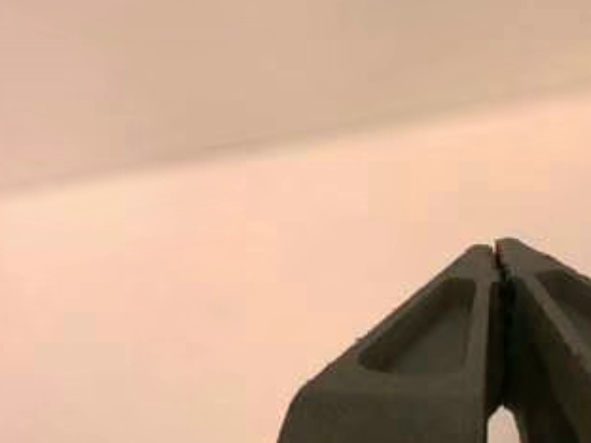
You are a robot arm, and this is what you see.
**Question:** Give the 3D distance separating pixel column 366, row 67 and pixel column 394, row 169. Round it.
**Answer:** 9 centimetres

**Question:** i need the depth for pixel column 394, row 169
Round it.
**Answer:** 65 centimetres

**Question:** distance from camera to pixel column 146, row 67? Round it.
**Answer:** 64 centimetres

**Question:** What's the z-distance of pixel column 99, row 211 from the camera? Round it.
**Answer:** 66 centimetres

**Question:** How far off is pixel column 294, row 248 from whoever took this picture? Round it.
**Answer:** 62 centimetres

**Question:** For this image, determine the depth of pixel column 127, row 230. Round it.
**Answer:** 65 centimetres

**Question:** Find the depth of pixel column 366, row 67. Round it.
**Answer:** 66 centimetres

**Question:** Checking: how far is pixel column 207, row 260 from my camera right now? Round it.
**Answer:** 62 centimetres

